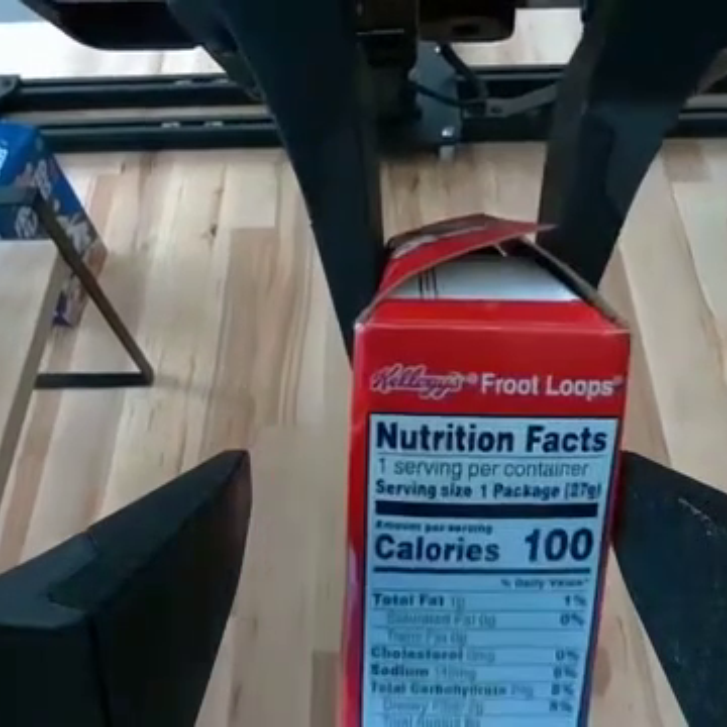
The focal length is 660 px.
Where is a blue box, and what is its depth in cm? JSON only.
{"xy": [1, 158], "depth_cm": 38.6}
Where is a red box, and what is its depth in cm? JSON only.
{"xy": [489, 340], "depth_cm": 9.0}
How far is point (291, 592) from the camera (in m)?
0.38
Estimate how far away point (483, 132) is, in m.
0.55
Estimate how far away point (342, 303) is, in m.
0.12
